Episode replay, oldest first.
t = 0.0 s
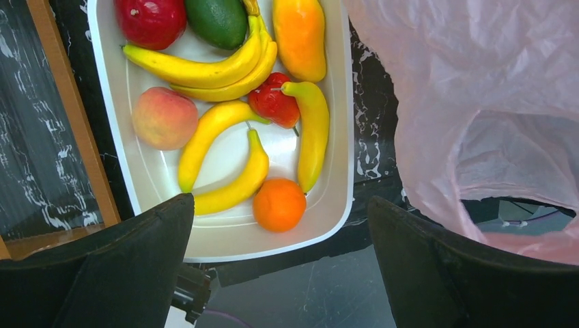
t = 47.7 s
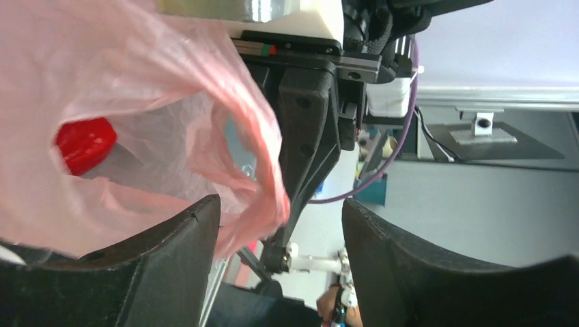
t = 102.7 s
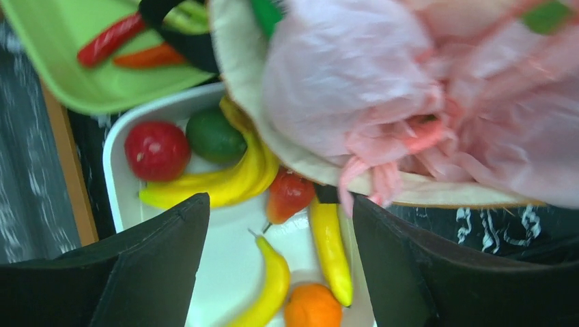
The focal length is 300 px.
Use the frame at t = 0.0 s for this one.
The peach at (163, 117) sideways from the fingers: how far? left: 13.1 centimetres
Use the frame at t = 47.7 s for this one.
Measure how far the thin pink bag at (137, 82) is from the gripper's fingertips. about 8.3 centimetres
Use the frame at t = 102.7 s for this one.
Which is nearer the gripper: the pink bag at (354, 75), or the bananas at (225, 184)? the pink bag
